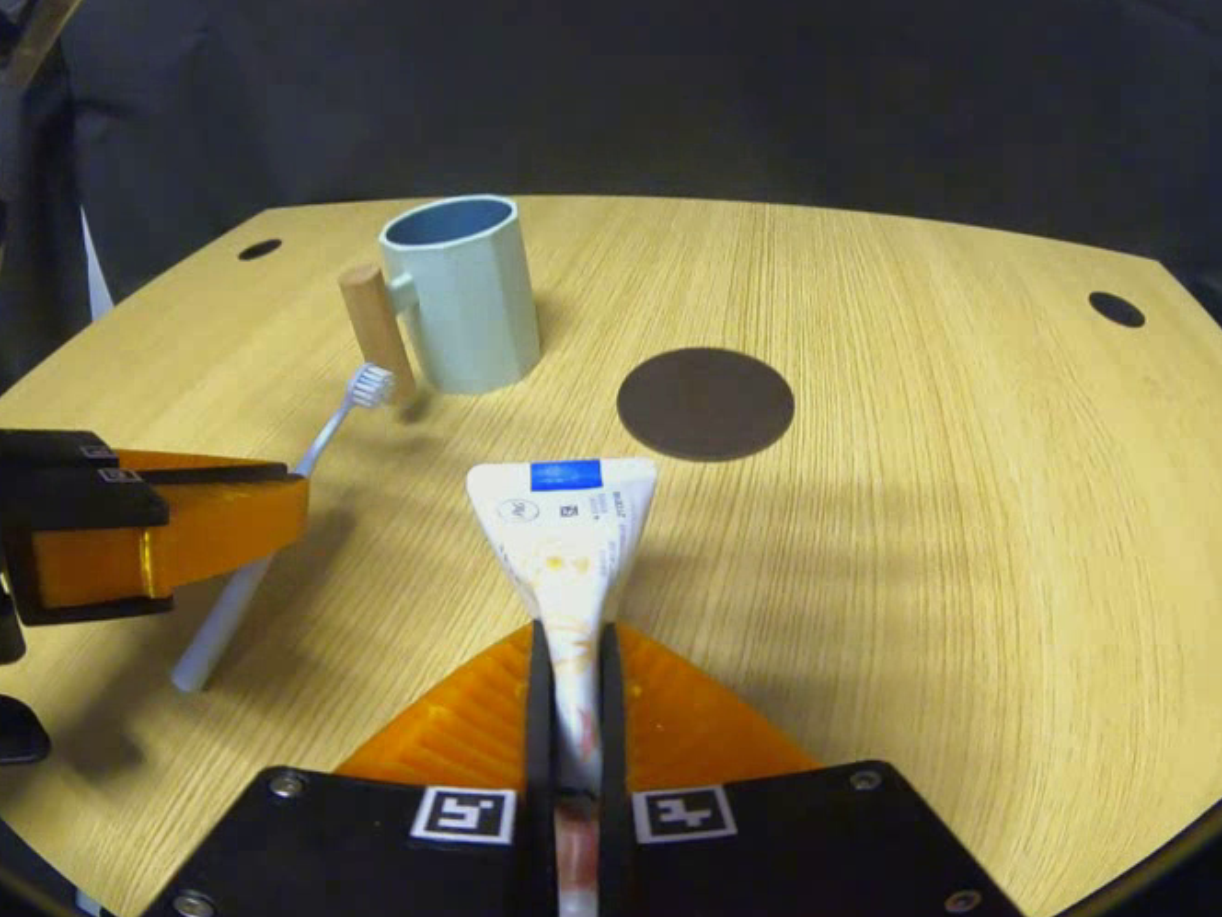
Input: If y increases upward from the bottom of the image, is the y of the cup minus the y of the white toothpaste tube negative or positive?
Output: Positive.
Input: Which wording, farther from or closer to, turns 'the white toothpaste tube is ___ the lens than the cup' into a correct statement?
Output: Closer to.
